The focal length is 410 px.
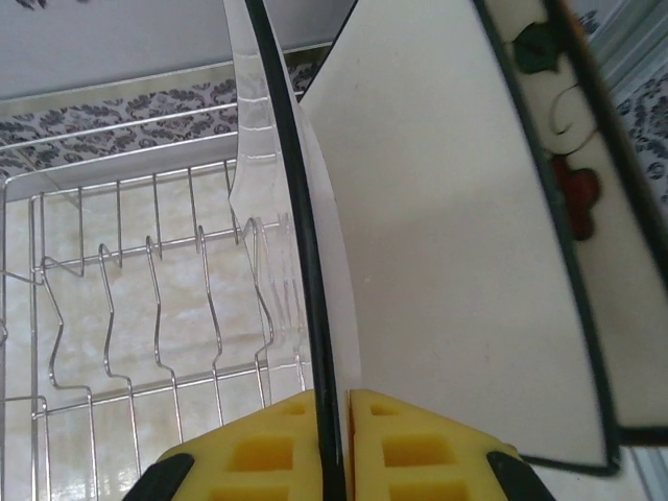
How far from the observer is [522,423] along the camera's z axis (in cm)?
13.1

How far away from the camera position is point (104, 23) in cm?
21.8

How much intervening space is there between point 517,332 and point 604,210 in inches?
1.96

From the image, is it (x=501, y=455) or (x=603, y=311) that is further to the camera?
(x=603, y=311)

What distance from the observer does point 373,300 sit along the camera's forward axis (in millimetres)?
213

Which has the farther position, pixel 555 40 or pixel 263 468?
pixel 555 40

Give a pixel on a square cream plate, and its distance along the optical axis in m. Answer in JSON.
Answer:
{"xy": [438, 260], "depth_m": 0.170}

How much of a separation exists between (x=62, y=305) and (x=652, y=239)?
1.265 ft

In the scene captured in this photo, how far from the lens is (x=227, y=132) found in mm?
331

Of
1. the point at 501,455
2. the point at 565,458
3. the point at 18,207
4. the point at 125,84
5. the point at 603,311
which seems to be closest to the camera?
the point at 501,455

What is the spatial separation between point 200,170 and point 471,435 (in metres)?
0.337

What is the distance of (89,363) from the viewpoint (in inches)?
12.66

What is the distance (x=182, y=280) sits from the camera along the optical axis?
1.112ft

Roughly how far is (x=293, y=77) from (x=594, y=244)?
0.226 m

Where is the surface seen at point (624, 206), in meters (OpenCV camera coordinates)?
(0.091, -0.015, 0.128)

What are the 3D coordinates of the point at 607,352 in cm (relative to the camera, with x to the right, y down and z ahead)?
(9.2, 3.3, 13.7)

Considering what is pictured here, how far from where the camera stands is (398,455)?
0.072 m

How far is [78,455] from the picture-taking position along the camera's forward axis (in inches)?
11.98
